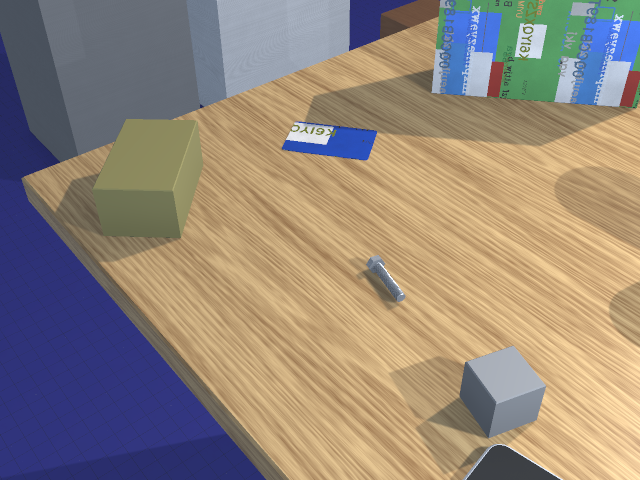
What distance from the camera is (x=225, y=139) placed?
0.756 meters

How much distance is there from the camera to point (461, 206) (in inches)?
26.31

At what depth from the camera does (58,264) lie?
2.027 meters

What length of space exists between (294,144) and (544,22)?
0.276m

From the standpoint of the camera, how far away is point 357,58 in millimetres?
887

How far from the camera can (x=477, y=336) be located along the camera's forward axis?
1.806 feet

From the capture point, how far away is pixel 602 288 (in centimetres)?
58.7

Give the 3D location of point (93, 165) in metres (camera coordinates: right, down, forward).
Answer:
(-0.217, -0.071, 0.724)

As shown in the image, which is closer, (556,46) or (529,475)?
(529,475)

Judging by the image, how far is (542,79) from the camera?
78.9cm

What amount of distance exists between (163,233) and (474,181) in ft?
0.934

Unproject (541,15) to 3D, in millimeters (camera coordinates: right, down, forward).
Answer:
(219, -222, 747)

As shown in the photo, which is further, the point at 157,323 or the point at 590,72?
the point at 590,72

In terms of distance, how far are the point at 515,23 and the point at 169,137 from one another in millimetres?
363

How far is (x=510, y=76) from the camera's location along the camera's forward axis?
793mm

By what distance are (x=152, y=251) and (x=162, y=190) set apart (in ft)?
0.178

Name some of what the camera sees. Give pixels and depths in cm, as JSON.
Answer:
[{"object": "card", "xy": [330, 140], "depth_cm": 75.1}, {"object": "box", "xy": [149, 179], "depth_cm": 61.9}]
